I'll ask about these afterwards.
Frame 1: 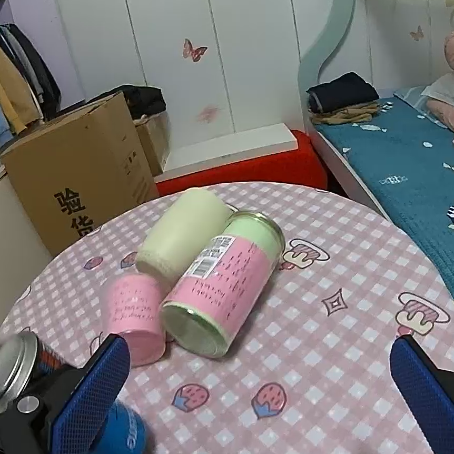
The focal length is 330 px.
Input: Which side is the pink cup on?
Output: left
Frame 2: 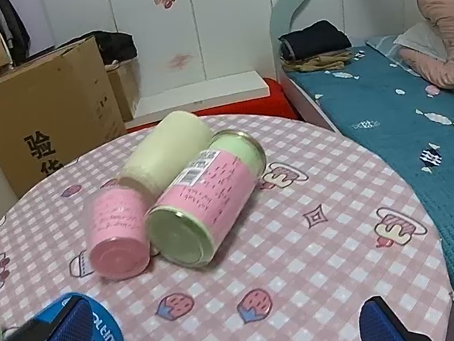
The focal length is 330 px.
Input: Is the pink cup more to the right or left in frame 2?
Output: left
